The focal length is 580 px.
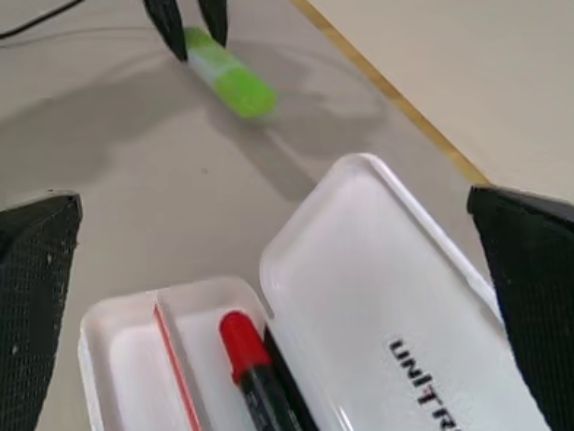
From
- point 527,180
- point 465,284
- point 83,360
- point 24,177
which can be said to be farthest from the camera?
point 527,180

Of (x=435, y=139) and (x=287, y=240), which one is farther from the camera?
(x=435, y=139)

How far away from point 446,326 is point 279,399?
0.08 metres

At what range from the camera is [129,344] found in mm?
276

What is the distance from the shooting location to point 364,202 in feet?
0.82

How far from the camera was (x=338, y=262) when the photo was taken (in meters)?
0.26

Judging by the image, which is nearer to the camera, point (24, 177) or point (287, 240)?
point (287, 240)

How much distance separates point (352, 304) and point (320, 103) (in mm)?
245

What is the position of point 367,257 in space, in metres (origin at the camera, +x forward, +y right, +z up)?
(0.245, 0.033, -0.017)

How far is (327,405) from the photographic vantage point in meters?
0.26

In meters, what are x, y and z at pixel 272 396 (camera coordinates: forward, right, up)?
(0.254, -0.007, -0.077)

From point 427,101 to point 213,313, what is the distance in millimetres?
288

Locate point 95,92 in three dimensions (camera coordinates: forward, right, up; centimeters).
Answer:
(41.3, -14.3, 9.1)

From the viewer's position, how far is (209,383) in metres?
0.27

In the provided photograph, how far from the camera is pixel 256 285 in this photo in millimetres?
317

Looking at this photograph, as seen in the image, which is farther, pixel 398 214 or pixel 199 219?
pixel 199 219

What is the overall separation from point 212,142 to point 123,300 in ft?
0.49

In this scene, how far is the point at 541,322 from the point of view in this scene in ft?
0.28

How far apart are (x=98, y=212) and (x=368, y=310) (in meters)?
0.17

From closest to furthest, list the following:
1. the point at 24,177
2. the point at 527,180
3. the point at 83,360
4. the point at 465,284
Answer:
the point at 465,284
the point at 83,360
the point at 24,177
the point at 527,180

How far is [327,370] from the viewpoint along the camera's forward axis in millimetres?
257

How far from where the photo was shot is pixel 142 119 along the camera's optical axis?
1.318ft

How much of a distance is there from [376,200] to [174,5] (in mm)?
210
